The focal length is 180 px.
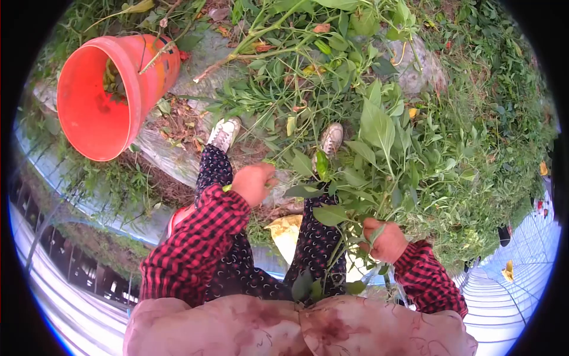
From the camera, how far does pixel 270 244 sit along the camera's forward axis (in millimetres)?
1205

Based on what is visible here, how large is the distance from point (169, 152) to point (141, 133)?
0.18m

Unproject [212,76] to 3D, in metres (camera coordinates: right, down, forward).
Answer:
(-0.249, -0.345, 0.506)

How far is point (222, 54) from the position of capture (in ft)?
1.50

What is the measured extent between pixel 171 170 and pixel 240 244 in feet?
1.88

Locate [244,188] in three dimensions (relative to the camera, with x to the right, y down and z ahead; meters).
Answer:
(-0.080, 0.016, 0.334)

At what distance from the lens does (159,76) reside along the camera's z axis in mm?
326

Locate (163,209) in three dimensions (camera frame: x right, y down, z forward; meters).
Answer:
(-0.786, 0.189, 0.959)

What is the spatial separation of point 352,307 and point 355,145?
0.32 m

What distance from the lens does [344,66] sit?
1.660 feet

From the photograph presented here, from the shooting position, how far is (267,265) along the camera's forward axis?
1.24m

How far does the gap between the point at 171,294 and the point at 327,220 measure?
37.6 centimetres

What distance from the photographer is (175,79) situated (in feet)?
1.62

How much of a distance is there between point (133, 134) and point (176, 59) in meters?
0.33

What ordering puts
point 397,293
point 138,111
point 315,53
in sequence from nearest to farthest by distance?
1. point 138,111
2. point 397,293
3. point 315,53

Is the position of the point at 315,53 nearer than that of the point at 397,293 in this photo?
No

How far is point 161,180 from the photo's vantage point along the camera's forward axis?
0.83 meters

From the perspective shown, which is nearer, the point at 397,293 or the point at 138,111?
the point at 138,111

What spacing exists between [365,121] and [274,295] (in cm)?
41.8

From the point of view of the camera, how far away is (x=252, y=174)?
1.098ft

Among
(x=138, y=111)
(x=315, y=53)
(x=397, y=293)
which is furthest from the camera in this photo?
(x=315, y=53)

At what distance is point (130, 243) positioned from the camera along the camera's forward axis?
1.46 m
